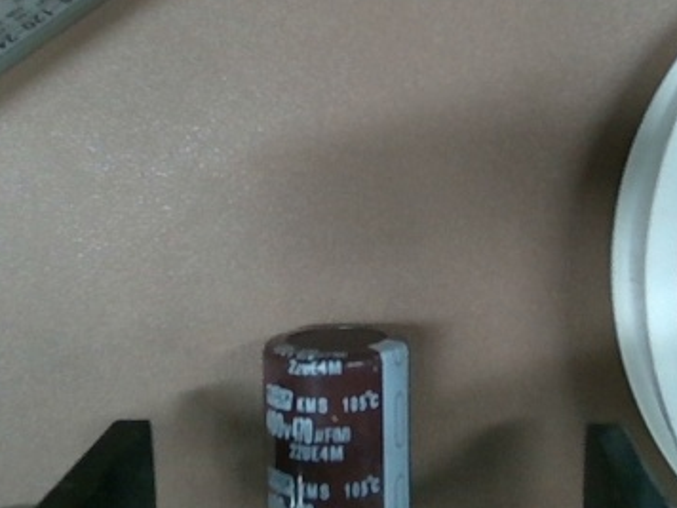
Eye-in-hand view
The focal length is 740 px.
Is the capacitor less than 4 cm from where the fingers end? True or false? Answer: true
